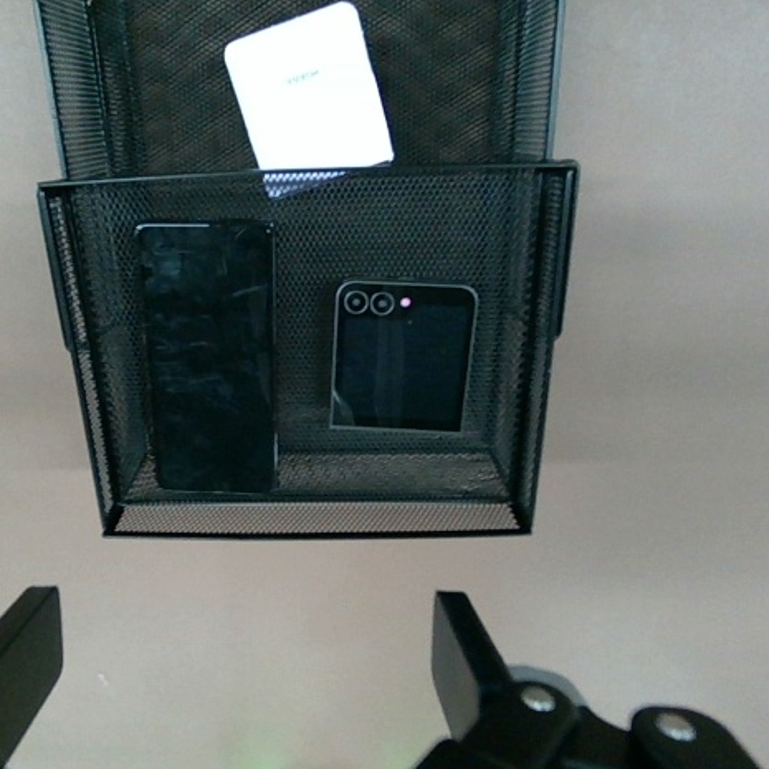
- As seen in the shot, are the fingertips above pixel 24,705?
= yes
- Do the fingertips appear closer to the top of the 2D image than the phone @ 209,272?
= no
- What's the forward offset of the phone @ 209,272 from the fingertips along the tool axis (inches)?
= 7.0
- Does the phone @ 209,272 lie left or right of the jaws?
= left
